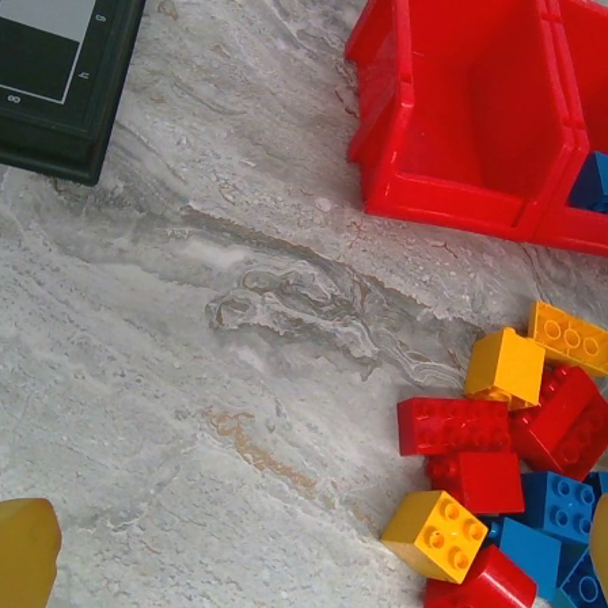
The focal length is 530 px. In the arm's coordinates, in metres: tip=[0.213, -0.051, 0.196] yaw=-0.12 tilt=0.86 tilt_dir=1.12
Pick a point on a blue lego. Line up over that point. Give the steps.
Blue lego: at (604, 183)
Going straight down, the gripper lands at: (189, 524)
Offset right in the image ≈ 0.279 m
Offset up in the image ≈ 0.236 m
Image right, in the arm's axes = (cos(yaw), sin(yaw)) = (cos(-0.12), sin(-0.12)) = (0.993, -0.120)
Image up, in the arm's axes = (-sin(yaw), cos(yaw)) = (0.120, 0.993)
Move = offset right × image right + offset up × image up = 0.279 × (0.993, -0.120) + 0.236 × (0.120, 0.993) = (0.305, 0.201) m
New position = tip + move = (0.213, -0.051) + (0.305, 0.201) = (0.518, 0.150) m
Distance to move = √(0.305² + 0.201²) = 0.365 m
Lined up before moving (within 0.02 m)? 0.365 ≥ 0.02, so no
